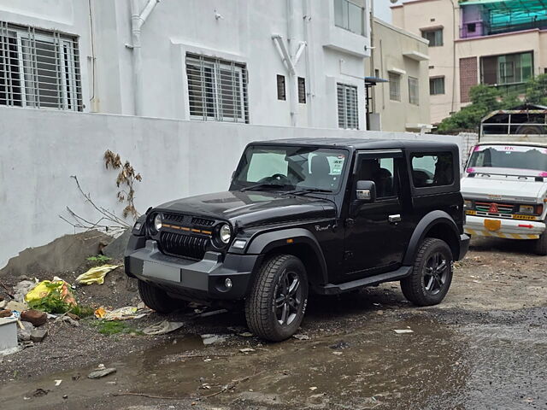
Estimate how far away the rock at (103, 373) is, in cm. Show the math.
Endpoints: (87, 376), (116, 370)
Physical span ≈ 23.2 cm
Apparent span = sqrt((116 - 87)^2 + (376 - 370)^2) = 30 px
Focal length ≈ 660 px
Distance from the camera = focal length * physical span / apparent span = 660 * 23.2 / 30 = 510.4 cm
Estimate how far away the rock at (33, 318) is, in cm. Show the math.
Endpoints: (20, 313), (47, 321)
Physical span ≈ 26.3 cm
Apparent span = sqrt((47 - 20)^2 + (321 - 313)^2) = 28 px
Distance from the camera = focal length * physical span / apparent span = 660 * 26.3 / 28 = 619.9 cm
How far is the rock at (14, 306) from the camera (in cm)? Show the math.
Endpoints: (5, 304), (27, 308)
Physical span ≈ 22.0 cm
Apparent span = sqrt((27 - 5)^2 + (308 - 304)^2) = 22 px
Distance from the camera = focal length * physical span / apparent span = 660 * 22.0 / 22 = 660.0 cm
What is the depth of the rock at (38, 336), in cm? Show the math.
Endpoints: (30, 335), (47, 335)
Physical span ≈ 15.9 cm
Apparent span = 47 - 30 = 17 px
Distance from the camera = focal length * physical span / apparent span = 660 * 15.9 / 17 = 617.3 cm
